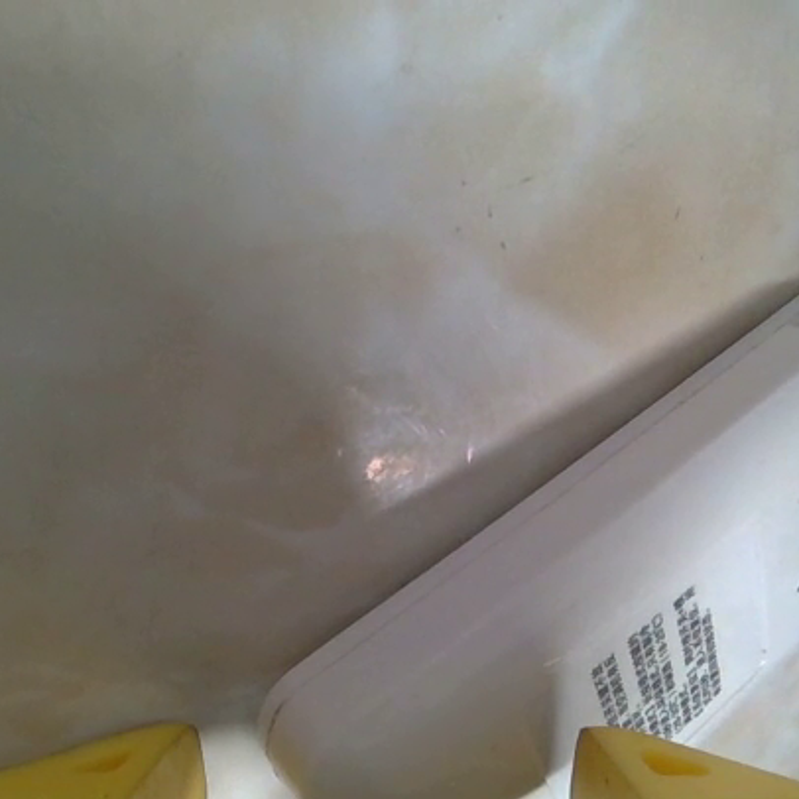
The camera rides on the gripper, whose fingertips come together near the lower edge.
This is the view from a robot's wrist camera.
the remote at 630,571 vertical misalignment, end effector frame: Up 0.020 m
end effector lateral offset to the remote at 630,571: Right 0.030 m
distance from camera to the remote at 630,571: 0.095 m
